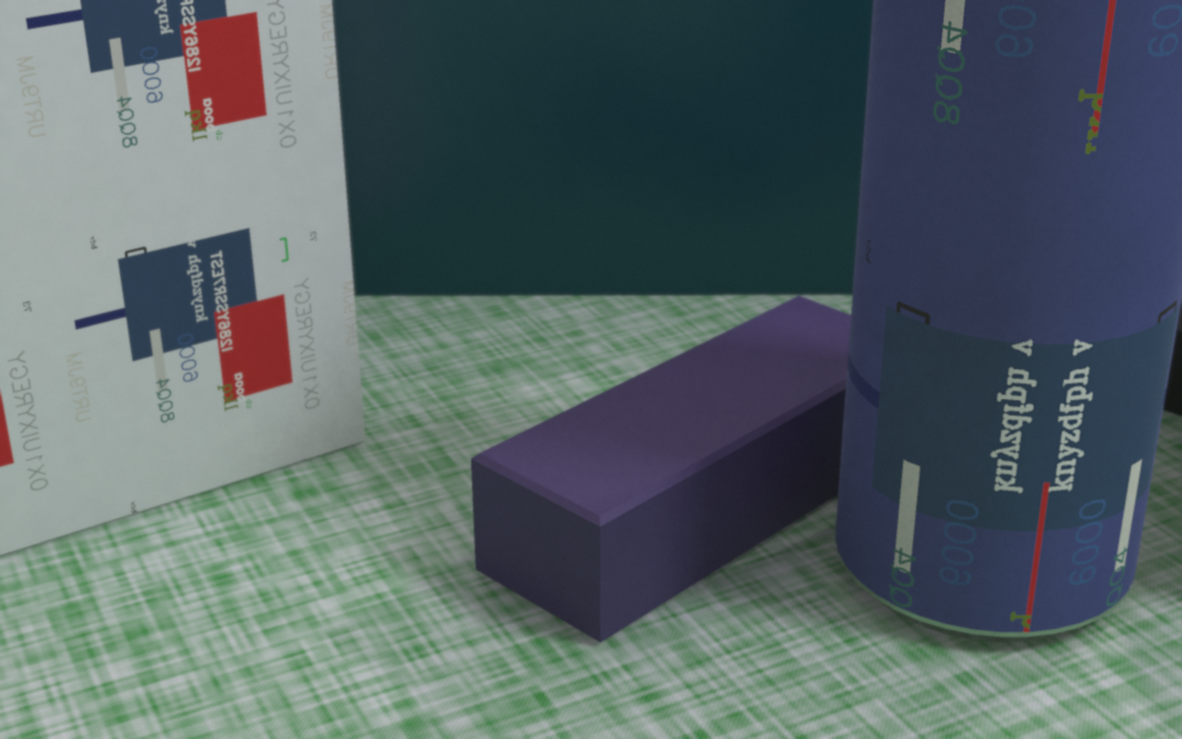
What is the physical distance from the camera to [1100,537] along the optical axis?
0.28 meters

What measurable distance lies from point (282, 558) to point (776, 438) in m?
0.09

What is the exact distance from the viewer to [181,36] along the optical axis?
29.9 centimetres

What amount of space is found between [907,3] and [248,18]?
0.389 feet

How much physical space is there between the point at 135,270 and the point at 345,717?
9.2 centimetres

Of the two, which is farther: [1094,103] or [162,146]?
[162,146]

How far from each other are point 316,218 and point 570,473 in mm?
75

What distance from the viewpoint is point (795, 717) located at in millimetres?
277

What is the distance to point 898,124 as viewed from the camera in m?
0.26

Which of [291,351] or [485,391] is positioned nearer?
[291,351]

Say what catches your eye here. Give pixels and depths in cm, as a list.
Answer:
- block (668,471): 29.6 cm

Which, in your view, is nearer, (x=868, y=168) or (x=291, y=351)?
(x=868, y=168)

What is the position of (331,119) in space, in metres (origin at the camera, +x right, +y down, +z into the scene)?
(-0.048, -0.047, 0.322)

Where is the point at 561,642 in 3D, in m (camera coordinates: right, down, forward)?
(-0.005, 0.047, 0.295)

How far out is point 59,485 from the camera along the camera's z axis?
32.0cm

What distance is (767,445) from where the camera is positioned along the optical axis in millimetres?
311

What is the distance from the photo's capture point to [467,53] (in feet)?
1.28

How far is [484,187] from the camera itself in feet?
1.33
